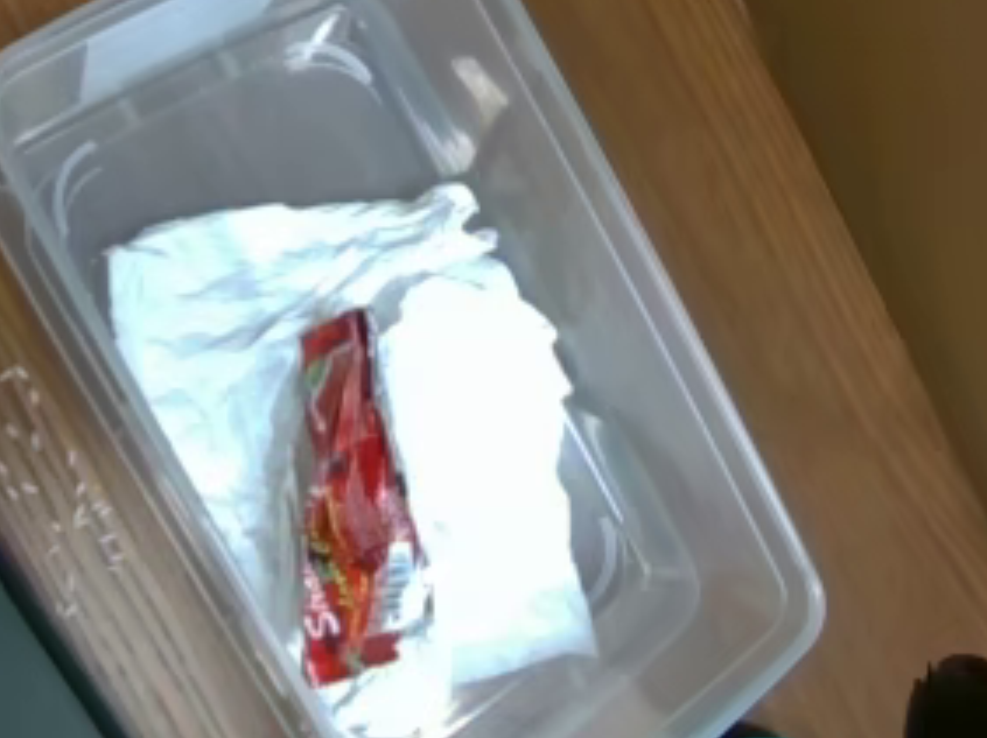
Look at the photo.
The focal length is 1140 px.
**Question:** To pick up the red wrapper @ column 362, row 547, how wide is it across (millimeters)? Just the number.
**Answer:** 38

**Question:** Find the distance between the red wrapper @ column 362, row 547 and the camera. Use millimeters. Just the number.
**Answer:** 413

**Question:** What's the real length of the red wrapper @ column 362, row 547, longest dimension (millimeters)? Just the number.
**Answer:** 129

